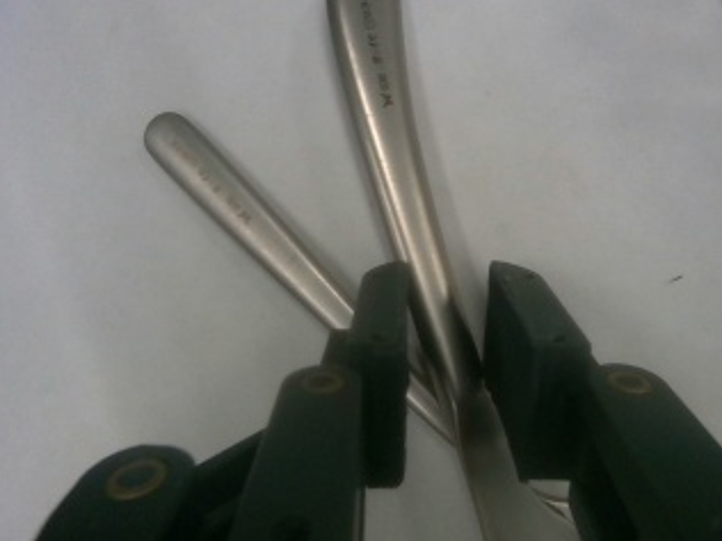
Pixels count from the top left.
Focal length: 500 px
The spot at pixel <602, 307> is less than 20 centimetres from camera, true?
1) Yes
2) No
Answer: 1
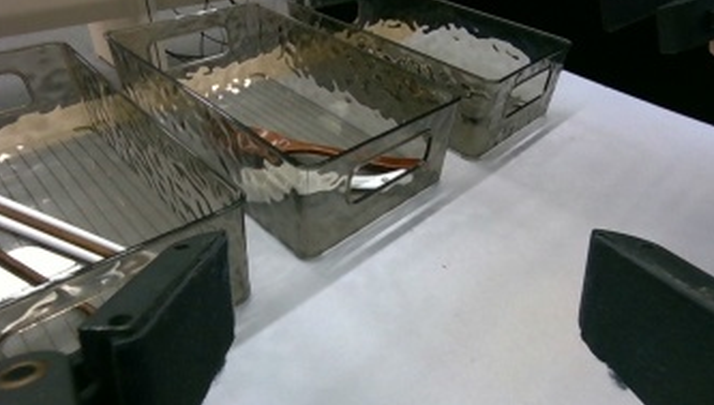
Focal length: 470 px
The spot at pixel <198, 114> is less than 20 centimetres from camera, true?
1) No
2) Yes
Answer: 1
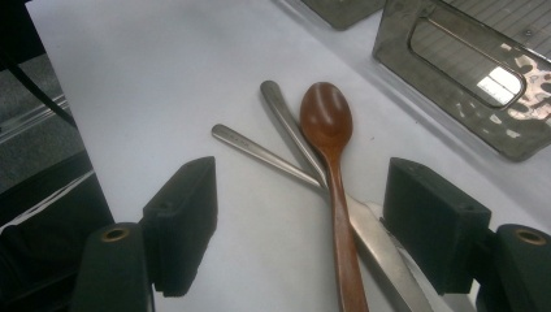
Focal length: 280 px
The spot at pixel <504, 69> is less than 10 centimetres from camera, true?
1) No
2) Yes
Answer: 1
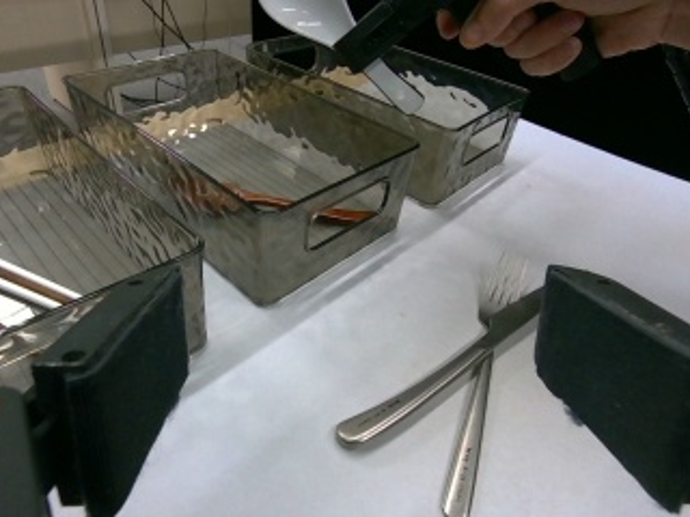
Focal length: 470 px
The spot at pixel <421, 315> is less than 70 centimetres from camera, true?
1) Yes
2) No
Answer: 1
